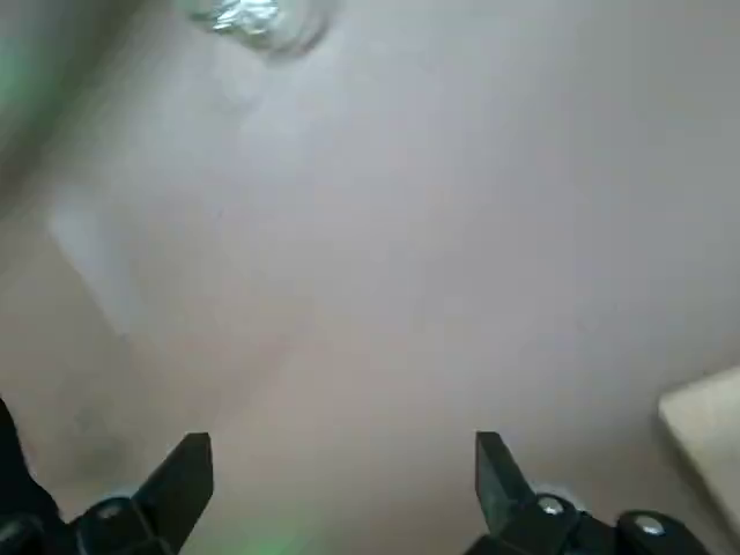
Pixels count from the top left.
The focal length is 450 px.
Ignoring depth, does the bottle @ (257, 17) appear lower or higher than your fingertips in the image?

higher

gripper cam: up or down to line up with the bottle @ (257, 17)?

up

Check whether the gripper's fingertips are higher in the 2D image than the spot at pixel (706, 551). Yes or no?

yes

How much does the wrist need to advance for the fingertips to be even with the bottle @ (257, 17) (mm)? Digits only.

267

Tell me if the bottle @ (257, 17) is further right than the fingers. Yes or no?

no

